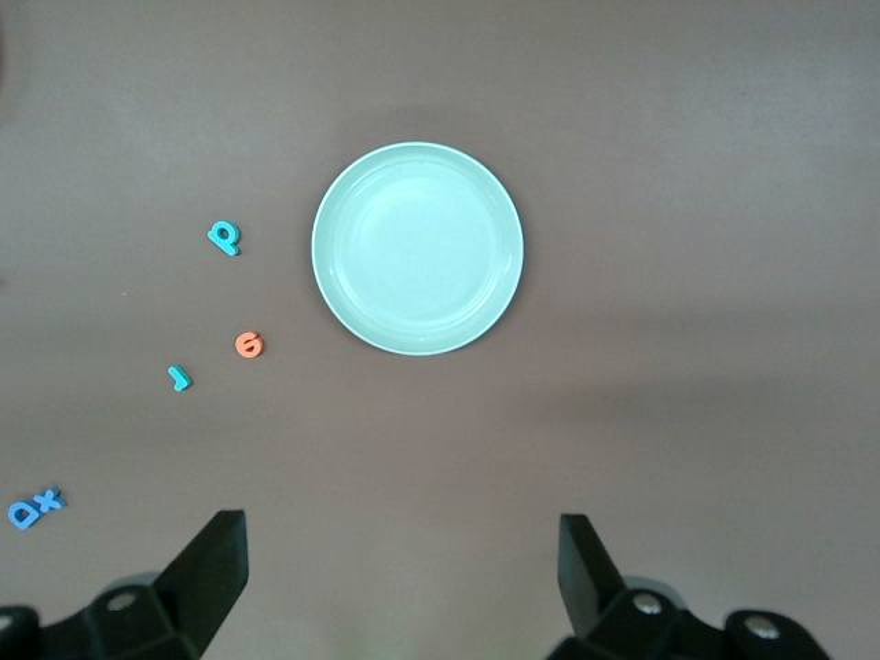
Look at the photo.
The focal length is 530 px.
<question>In the gripper frame, how far must I translate up or down so I'm aligned with the blue plate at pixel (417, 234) (metres)? Use a full sentence.</question>
<answer>From the hand camera's perspective, the blue plate is offset from the gripper centerline by 0.113m up.</answer>
<question>Moving forward 0.2m along where it's aimed, does the hand stay short of the blue plate? Yes or no?</question>
<answer>yes</answer>
